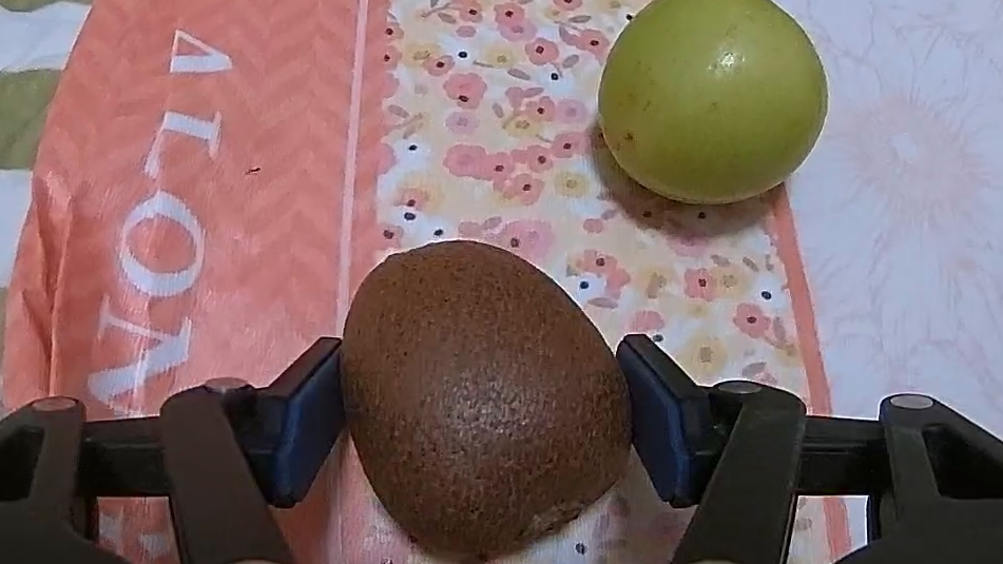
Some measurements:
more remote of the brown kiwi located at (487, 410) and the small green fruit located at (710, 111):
the small green fruit
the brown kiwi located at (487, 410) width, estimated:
47mm
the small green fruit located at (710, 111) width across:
52mm
